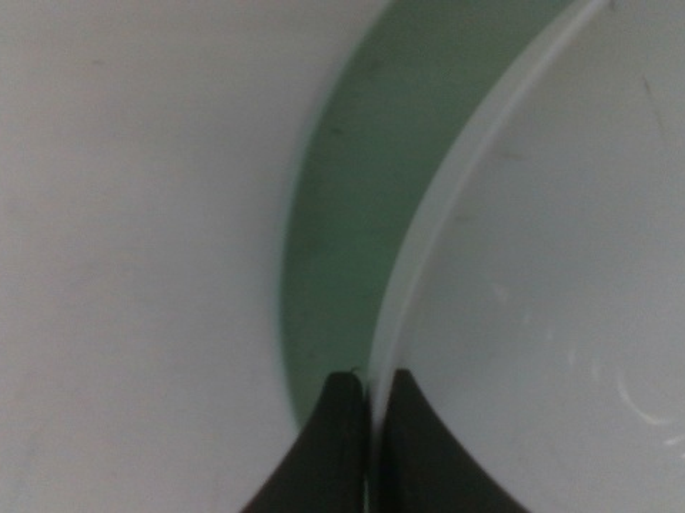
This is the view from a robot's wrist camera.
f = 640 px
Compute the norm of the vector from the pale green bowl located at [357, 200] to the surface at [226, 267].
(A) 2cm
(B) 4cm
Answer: (B)
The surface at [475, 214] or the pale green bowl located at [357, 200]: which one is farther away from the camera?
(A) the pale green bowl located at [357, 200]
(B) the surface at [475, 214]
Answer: (A)
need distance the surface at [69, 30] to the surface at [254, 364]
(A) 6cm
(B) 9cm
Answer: (B)
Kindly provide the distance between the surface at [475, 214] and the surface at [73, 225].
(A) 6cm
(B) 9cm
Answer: (B)
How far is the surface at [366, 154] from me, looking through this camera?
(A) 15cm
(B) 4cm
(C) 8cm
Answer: (A)
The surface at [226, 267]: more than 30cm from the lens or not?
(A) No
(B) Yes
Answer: (A)
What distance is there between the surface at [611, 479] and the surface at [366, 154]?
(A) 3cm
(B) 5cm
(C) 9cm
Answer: (C)
